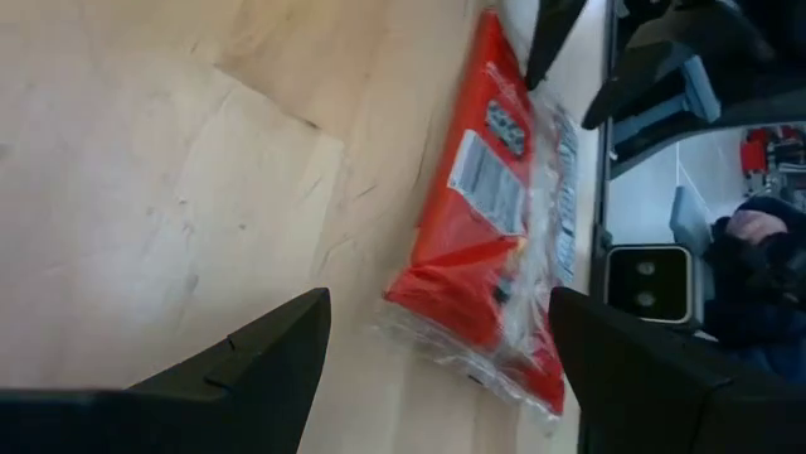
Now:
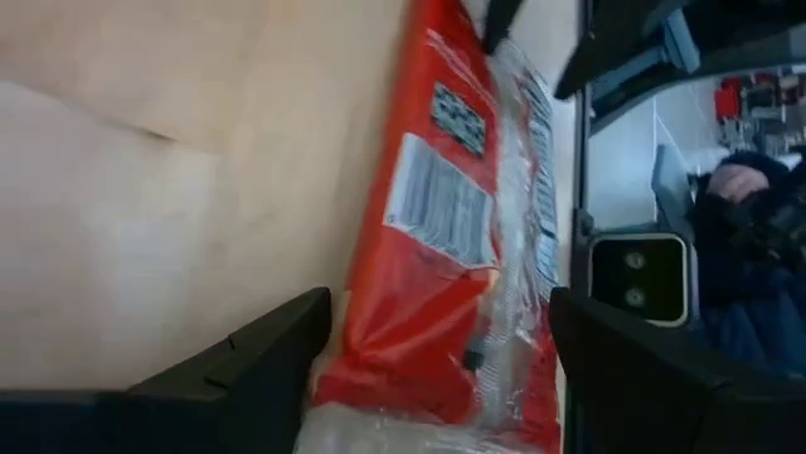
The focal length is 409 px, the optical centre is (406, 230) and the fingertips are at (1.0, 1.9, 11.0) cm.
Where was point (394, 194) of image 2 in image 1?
[456, 167]
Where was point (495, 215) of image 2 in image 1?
[526, 202]
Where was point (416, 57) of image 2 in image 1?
[477, 79]
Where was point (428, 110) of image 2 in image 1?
[484, 116]
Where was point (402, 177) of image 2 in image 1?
[462, 156]
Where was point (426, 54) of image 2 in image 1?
[484, 78]
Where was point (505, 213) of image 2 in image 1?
[534, 203]
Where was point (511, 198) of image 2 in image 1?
[540, 194]
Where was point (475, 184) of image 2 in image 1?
[513, 176]
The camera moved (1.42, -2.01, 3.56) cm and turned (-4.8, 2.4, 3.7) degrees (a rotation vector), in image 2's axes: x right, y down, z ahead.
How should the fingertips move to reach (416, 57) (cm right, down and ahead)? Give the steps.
Same point in image 1: (477, 79)
Lens distortion: small
Without the rotation = (477, 79) rotated by (4.8, -2.4, -3.7) degrees = (450, 36)
Shift in x = 450 - 416 = 34 px
Pixels from centre = 450 - 406 = 44 px
Depth = (focal length * move right - pixels from centre * move ahead) / shift = (409 * 1.42 - 44 * 3.56) / 34 = (580.78 - 156.64) / 34 = 424.14 / 34 = 12.5 cm
Right of the camera = (x - centre x) * depth / focal length = (416 - 406) * 12.5 / 409 = 0.3 cm
Down from the camera = (y - centre y) * depth / focal length = (57 - 230) * 12.5 / 409 = -5.3 cm
From the fingertips = (right, down, depth) - fingertips = (0.3, -5.3, 12.5) - (1.0, 1.9, 11.0) = (-0.7, -7.2, 1.5) cm
Between the fingers? no
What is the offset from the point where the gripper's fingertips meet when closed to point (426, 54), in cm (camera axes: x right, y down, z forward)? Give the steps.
Same point in image 1: (484, 78)
Lens distortion: small
Without the rotation = (484, 78) rotated by (4.8, -2.4, -3.7) degrees = (458, 34)
Shift in x = 458 - 426 = 32 px
Pixels from centre = 458 - 406 = 52 px
Depth = (focal length * move right - pixels from centre * move ahead) / shift = (409 * 1.42 - 52 * 3.56) / 32 = (580.78 - 185.12) / 32 = 395.66 / 32 = 12.4 cm
Right of the camera = (x - centre x) * depth / focal length = (426 - 406) * 12.4 / 409 = 0.6 cm
Down from the camera = (y - centre y) * depth / focal length = (54 - 230) * 12.4 / 409 = -5.3 cm
From the fingertips = (right, down, depth) - fingertips = (0.6, -5.3, 12.4) - (1.0, 1.9, 11.0) = (-0.4, -7.2, 1.4) cm
Between the fingers? no
